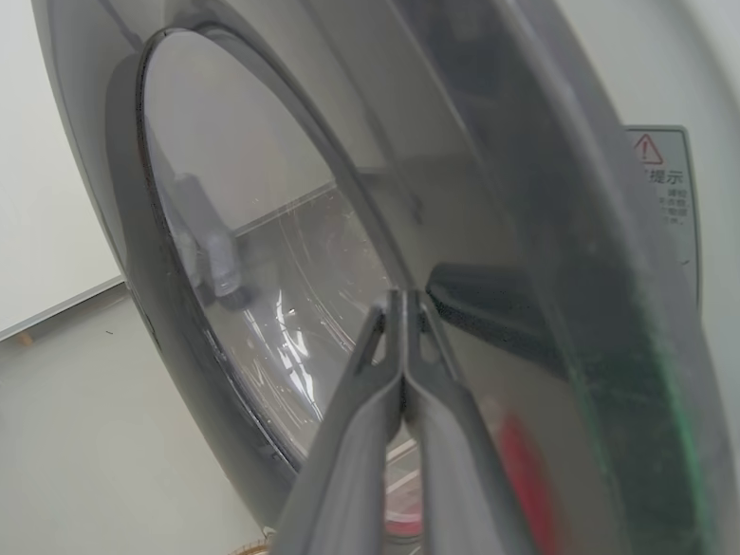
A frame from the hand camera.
I want to know how far point column 76, row 334 is from the camera. In cm, please. Round it. Say it as you would aloud.
Answer:
ninety-eight centimetres
I want to know how far point column 641, row 130 is from the camera. In cm, please. Round it. Say it as you would aloud.
Answer:
twelve centimetres
I want to know how far point column 98, row 434 is from the camera. In cm, please. Round it. Say it as you would aloud.
Answer:
seventy-five centimetres
I want to know how far point column 636, row 49 is from the camera. In cm, please. Round it. Say it as you would aloud.
Answer:
eleven centimetres
I want to know how far point column 10, row 482 is from the camera. In cm, please. Round it. Say it as you would aloud.
Answer:
sixty-nine centimetres
I want to know how far point column 708, row 268 is from the camera. In cm, please. Round it. Say it as you would aloud.
Answer:
thirteen centimetres
